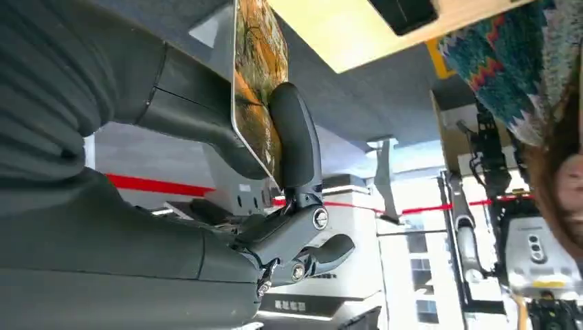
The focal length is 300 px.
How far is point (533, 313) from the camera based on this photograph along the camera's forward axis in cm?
160.7

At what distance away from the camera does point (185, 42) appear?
1664 mm

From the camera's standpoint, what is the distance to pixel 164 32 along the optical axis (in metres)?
1.57

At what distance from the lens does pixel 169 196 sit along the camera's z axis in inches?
51.74
